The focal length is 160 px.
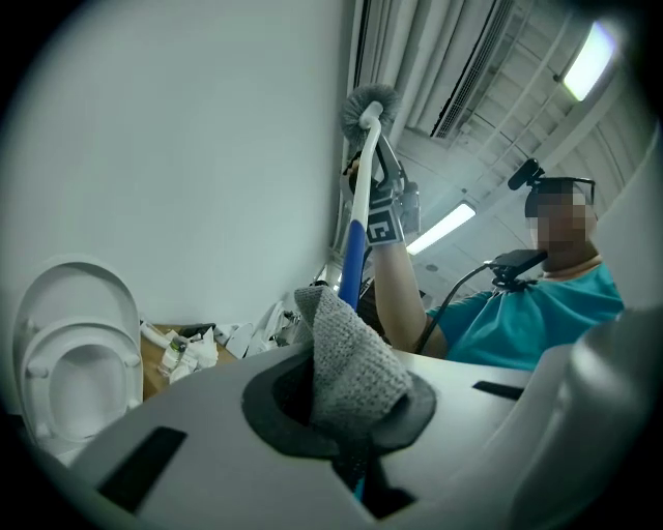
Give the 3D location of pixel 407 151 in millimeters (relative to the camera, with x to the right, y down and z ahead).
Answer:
(797, -1162, 1306)

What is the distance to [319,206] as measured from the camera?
1852 mm

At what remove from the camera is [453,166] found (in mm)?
1145

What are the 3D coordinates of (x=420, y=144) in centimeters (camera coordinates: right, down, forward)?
(87.1, -116.4, 116.9)

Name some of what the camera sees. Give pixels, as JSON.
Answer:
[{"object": "grey cloth", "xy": [347, 362]}]

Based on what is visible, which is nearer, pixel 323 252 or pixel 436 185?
pixel 436 185

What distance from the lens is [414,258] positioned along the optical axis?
2642mm

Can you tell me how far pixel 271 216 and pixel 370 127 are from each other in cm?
105.4

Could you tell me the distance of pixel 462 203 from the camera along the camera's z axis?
111.9 cm

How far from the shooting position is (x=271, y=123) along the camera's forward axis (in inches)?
23.95

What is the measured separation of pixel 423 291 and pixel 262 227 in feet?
12.300

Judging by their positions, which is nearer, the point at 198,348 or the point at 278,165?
the point at 198,348

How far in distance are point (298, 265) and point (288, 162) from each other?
61.56 inches

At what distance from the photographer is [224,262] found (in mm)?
853

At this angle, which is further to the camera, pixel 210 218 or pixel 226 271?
pixel 226 271

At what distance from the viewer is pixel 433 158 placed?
1212 mm

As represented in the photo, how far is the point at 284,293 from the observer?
7.655ft

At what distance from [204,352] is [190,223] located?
60.5 centimetres
